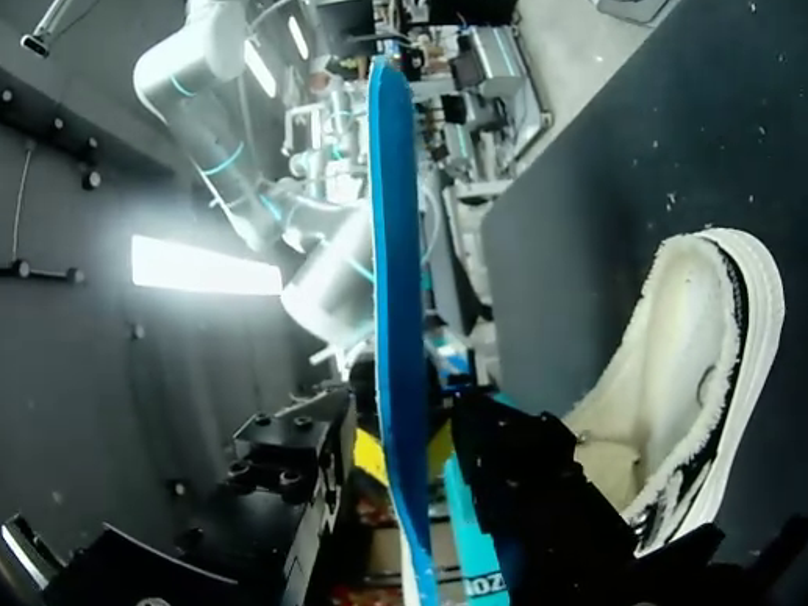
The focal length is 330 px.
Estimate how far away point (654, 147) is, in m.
0.16
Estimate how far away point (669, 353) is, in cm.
14.3
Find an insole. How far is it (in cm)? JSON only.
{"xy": [391, 283], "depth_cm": 7.3}
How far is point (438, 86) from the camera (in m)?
1.94
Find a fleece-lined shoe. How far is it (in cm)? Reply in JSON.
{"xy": [675, 361], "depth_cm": 13.9}
